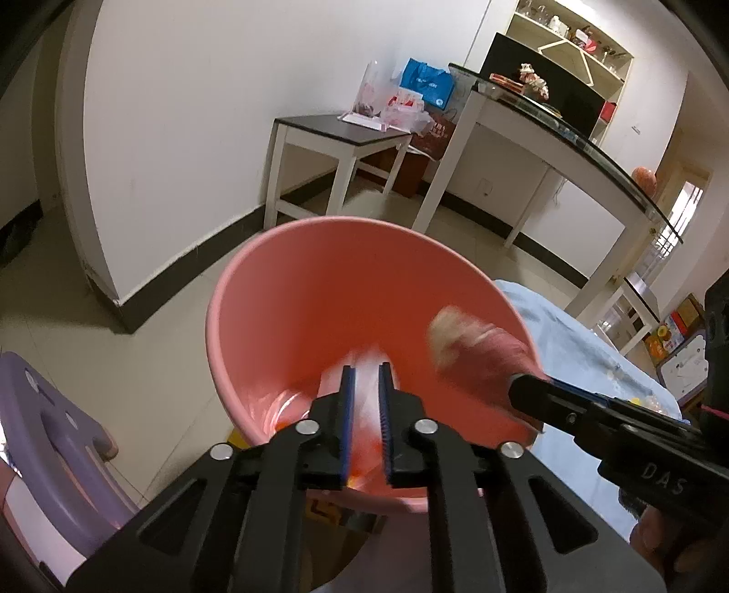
farther object (pixel 142,401 | pixel 348,271) = pixel 142,401
farther object (pixel 310,239 | pixel 360,208) = pixel 360,208
farther object (pixel 202,254 | pixel 520,157) = pixel 520,157
